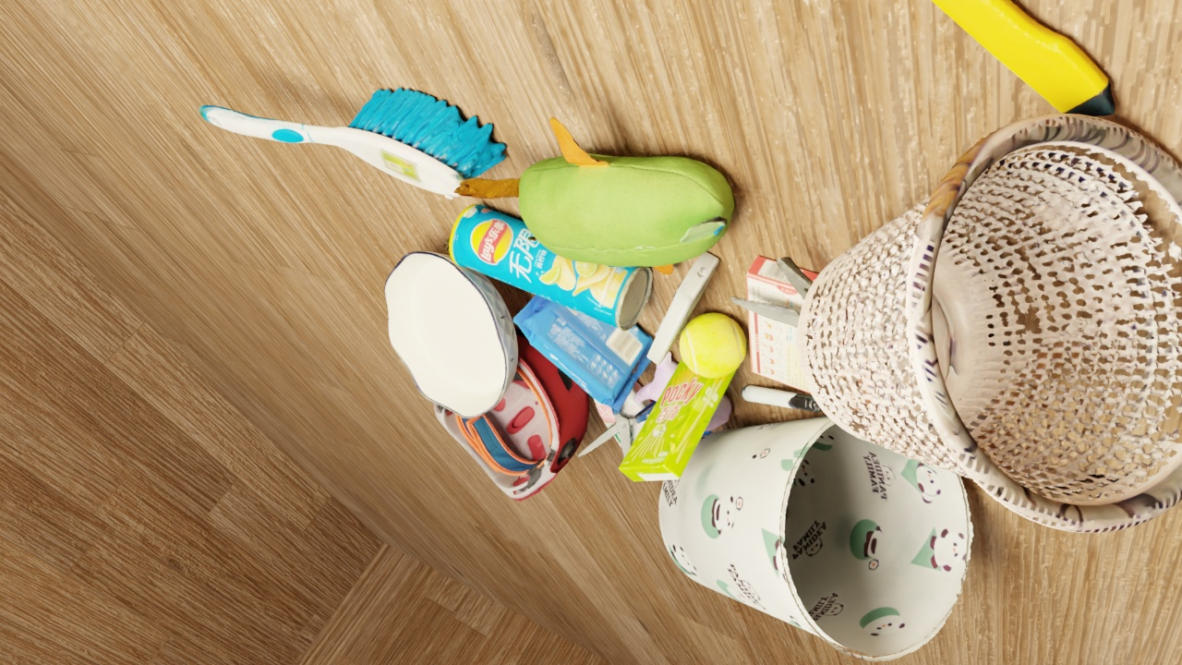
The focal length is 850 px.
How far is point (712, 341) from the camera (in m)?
0.81
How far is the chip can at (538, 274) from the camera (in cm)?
88.2
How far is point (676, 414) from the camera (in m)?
0.87
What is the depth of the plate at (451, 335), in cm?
100.3
